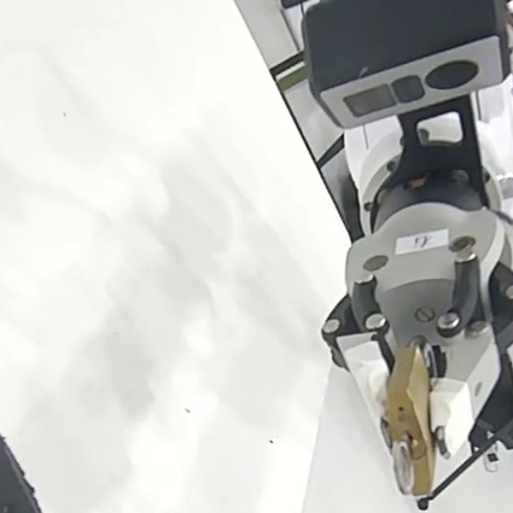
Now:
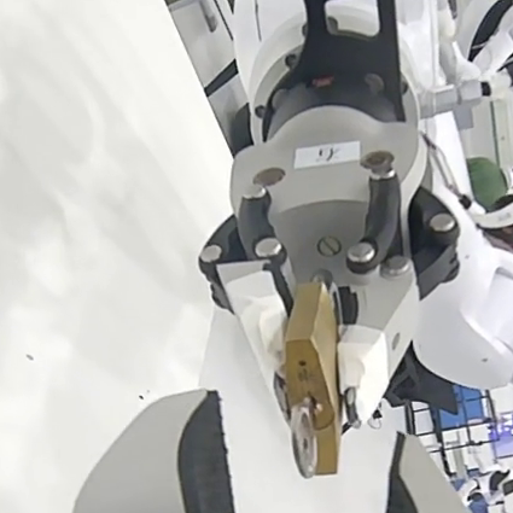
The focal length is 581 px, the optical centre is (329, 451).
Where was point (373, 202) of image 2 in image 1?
[458, 279]
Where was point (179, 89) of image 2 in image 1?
[296, 177]
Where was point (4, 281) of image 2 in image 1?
[169, 352]
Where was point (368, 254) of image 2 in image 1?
[454, 321]
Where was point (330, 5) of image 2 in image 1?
[421, 124]
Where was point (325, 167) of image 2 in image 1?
[420, 252]
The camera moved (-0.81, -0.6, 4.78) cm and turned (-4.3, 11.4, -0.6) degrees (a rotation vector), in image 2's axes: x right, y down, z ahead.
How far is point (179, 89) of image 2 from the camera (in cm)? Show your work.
Same point in image 1: (296, 177)
Lens distortion: too large to triangulate
Depth: about 51.0 cm
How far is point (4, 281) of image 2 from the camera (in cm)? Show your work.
Same point in image 1: (169, 352)
Lens distortion: too large to triangulate
Depth: about 26.9 cm
